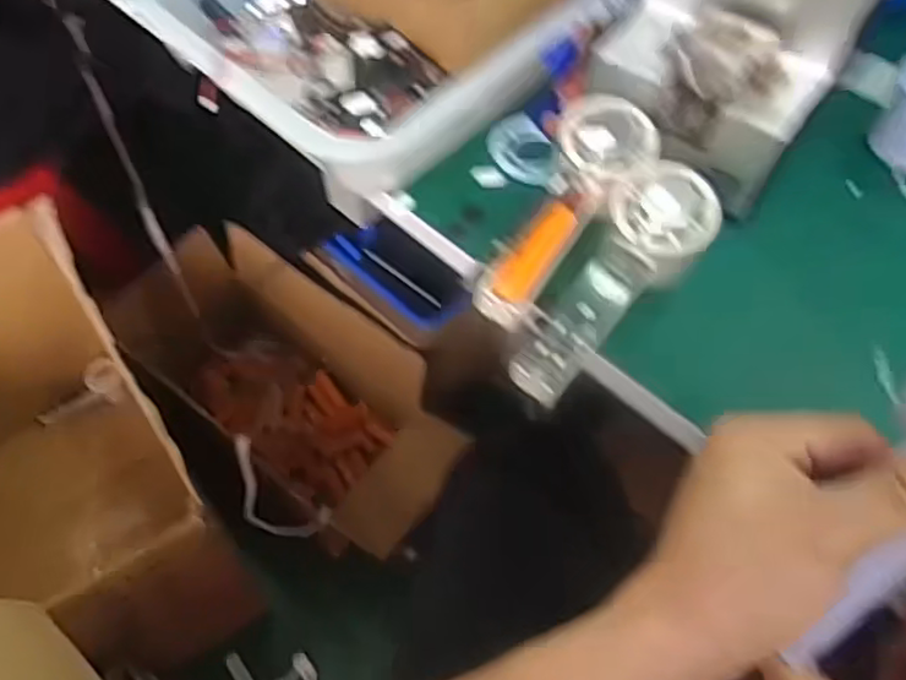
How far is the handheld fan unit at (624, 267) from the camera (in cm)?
44.4
